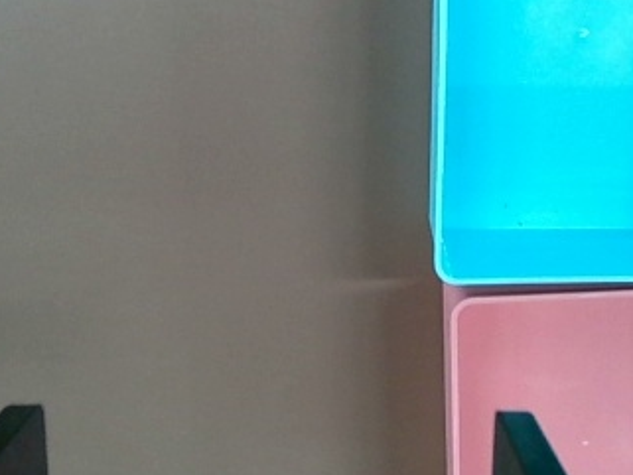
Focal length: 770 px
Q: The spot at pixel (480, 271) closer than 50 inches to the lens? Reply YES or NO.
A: YES
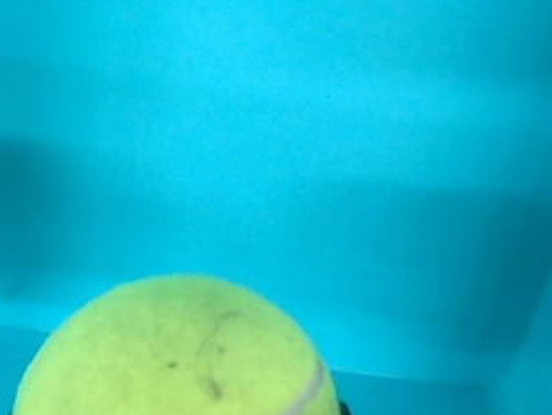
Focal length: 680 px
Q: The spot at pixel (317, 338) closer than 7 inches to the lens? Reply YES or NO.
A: NO
